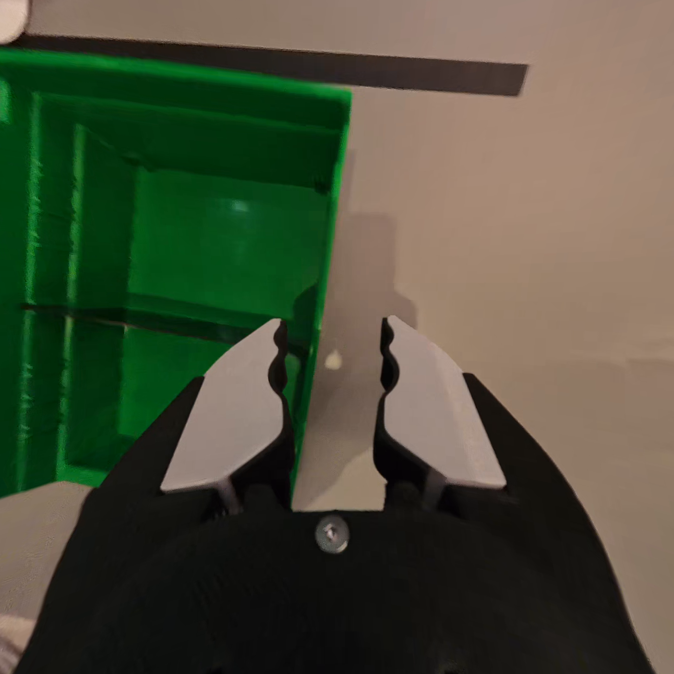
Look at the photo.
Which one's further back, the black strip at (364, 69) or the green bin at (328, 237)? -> The black strip is further away.
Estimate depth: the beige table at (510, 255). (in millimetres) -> The camera is 241 mm from the beige table at (510, 255).
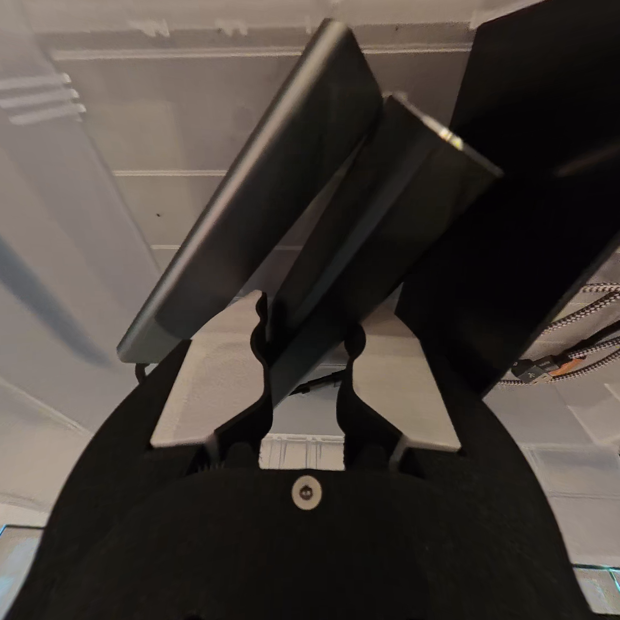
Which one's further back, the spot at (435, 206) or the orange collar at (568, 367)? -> The orange collar at (568, 367) is further away.
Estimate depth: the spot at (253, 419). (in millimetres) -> The camera is 69 mm from the spot at (253, 419).
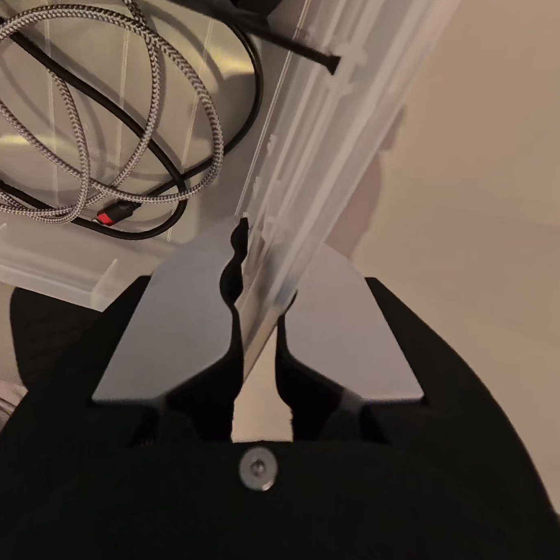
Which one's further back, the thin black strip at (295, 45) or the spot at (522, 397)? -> The spot at (522, 397) is further away.
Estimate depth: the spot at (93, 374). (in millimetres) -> The camera is 70 mm from the spot at (93, 374).
